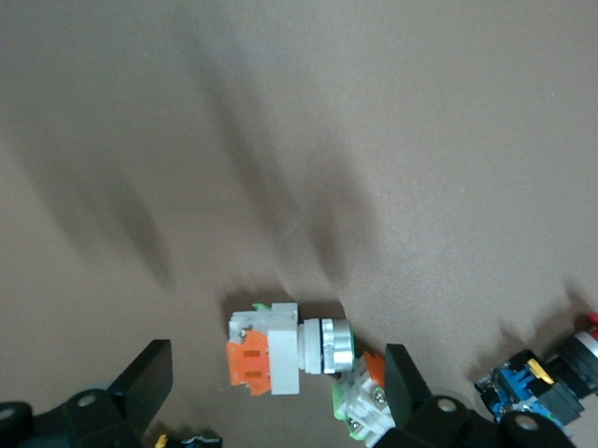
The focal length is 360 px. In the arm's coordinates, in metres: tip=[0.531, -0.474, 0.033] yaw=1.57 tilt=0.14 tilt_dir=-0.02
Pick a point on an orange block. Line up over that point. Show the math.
Orange block: pixel (248, 357)
Where the gripper would land: (280, 353)
Offset right in the image ≈ -0.016 m
Offset up in the image ≈ -0.003 m
Image right, in the arm's axes = (cos(yaw), sin(yaw)) = (cos(1.57), sin(1.57)) = (0.001, 1.000)
Image up, in the arm's axes = (-sin(yaw), cos(yaw)) = (-1.000, 0.001)
Move = offset right × image right + offset up × image up = -0.016 × (0.001, 1.000) + (-0.003) × (-1.000, 0.001) = (0.003, -0.016) m
Target = tip + move = (0.531, -0.474) + (0.003, -0.016) = (0.534, -0.490) m
Distance to move = √(0.003² + (-0.016)²) = 0.016 m
Lined up to begin with (within 0.02 m)? 0.016 < 0.02, so yes
